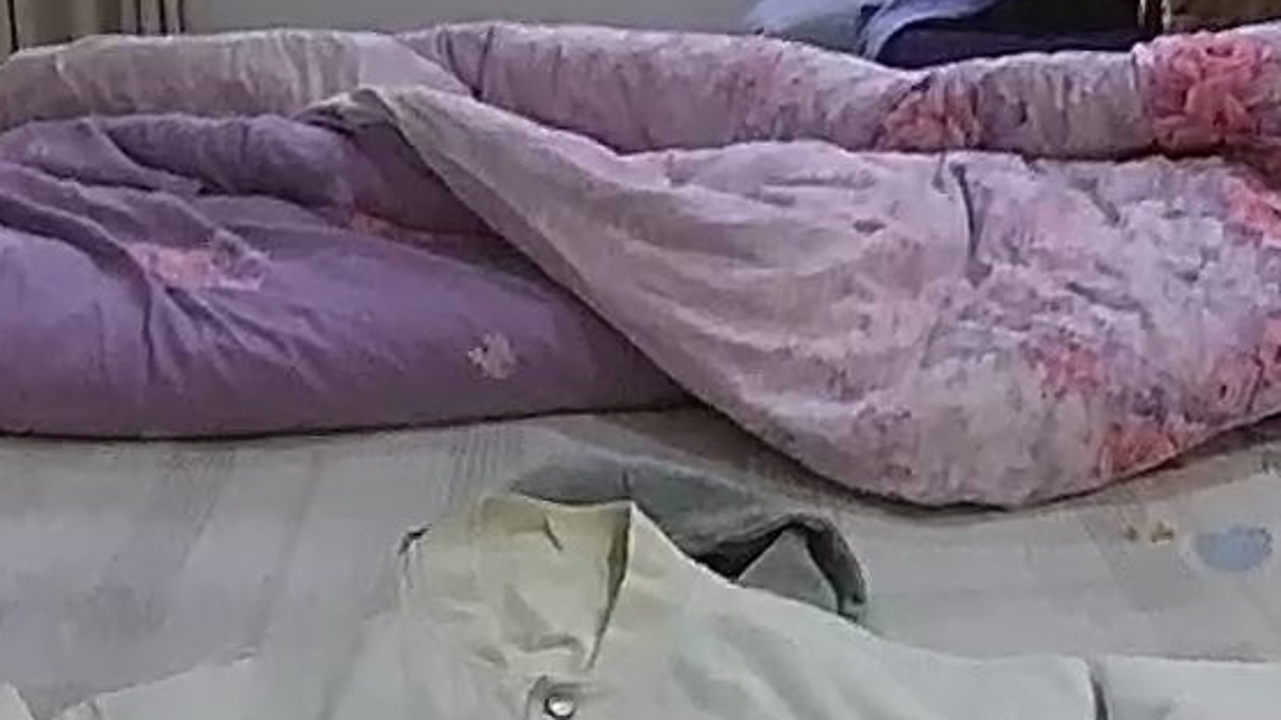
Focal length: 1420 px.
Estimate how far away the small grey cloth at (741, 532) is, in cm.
88.3
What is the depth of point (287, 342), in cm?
104.4
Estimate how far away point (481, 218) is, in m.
1.186
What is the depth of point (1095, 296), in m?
1.022
